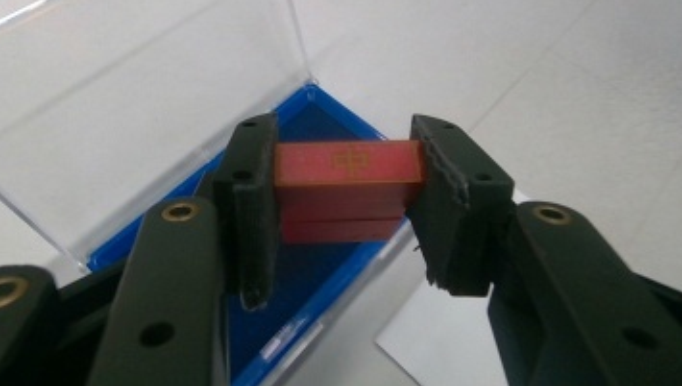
Is the small red block located at (344, 169) more than 21 cm from where the picture was taken? True or false? false
Say which is nearer to the lens: pixel (598, 22) or pixel (275, 352). pixel (275, 352)
closer one? the open case located at (316, 275) / pixel (344, 198) pixel (344, 198)
In this picture, how far from the camera is pixel (348, 363) (cm)? 16.6
If you measured straight from the small red block located at (344, 169) to the open case located at (316, 275) with a ruler, what would you get (cm)? 7.6
Which has the larger distance to the camera, pixel (196, 125) or pixel (95, 93)? pixel (196, 125)
What is the distance between the camera and pixel (381, 281) (cm)? 18.3
